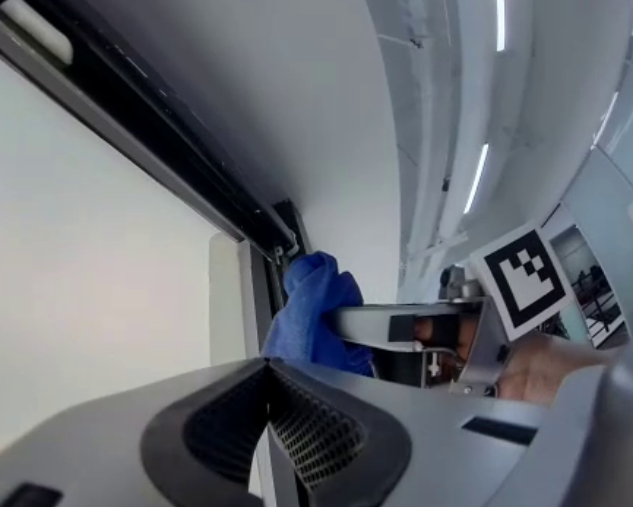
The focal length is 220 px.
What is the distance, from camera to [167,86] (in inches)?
5.72

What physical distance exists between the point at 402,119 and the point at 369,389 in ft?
2.40

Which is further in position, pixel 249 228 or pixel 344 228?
pixel 344 228

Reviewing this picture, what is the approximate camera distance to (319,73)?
27.6cm

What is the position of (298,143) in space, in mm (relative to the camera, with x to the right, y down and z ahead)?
(-26, -196, 370)

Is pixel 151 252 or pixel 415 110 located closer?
pixel 151 252

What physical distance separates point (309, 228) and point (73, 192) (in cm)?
51.1

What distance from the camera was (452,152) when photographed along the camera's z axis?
877mm

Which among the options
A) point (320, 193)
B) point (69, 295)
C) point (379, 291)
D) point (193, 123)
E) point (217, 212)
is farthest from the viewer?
point (379, 291)

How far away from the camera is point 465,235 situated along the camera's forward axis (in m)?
1.41

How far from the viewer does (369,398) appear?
0.223 ft

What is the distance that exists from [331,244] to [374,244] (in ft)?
0.55

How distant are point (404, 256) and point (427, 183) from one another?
0.69m

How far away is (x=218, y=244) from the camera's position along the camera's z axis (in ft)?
1.11

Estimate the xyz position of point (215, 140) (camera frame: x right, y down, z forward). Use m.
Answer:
(-0.108, -0.128, 0.213)

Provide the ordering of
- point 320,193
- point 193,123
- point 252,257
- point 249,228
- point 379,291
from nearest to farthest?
point 193,123
point 249,228
point 252,257
point 320,193
point 379,291

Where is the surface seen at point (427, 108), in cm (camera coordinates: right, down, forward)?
(34.9, -42.3, 58.2)

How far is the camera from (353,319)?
6.70 inches

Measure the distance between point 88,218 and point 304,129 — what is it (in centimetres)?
34.0

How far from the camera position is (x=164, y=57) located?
0.18 m

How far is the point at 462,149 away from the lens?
2.747 ft

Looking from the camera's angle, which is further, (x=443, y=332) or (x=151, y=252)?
(x=151, y=252)

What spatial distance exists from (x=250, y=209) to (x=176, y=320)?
6.59 inches
